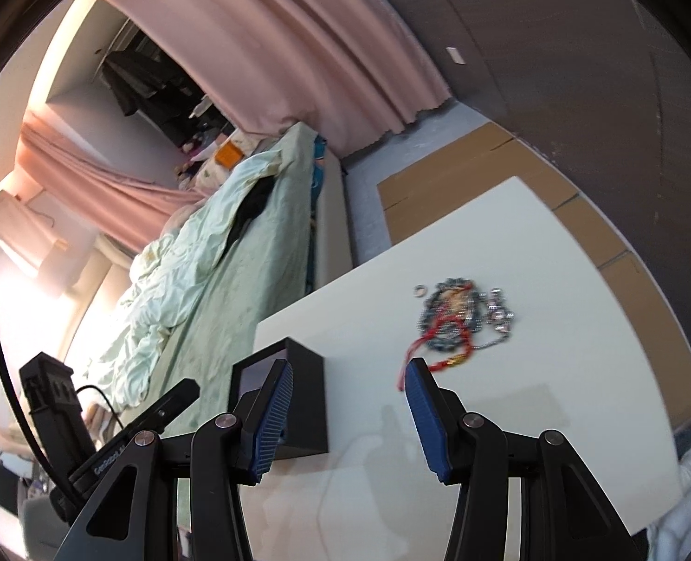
Need depth of point [358, 176] from the camera.

about 1.582 m

Need depth of point [394, 366] from the camera.

about 0.263 m

Need depth of point [256, 126] from the camera.

about 1.337 m

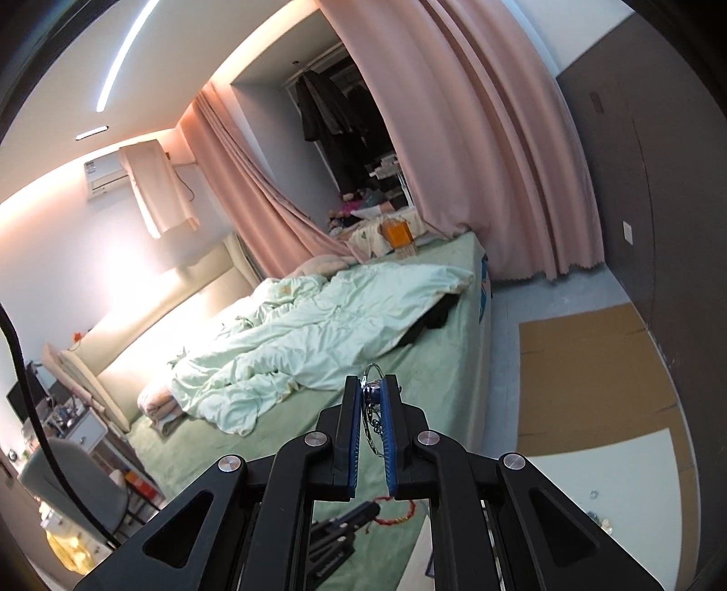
Need depth of point [184, 296] from the camera.

about 1.890 m

Need depth of point [405, 469] from the camera.

about 0.072 m

Need depth of point [223, 285] from the camera.

about 2.210 m

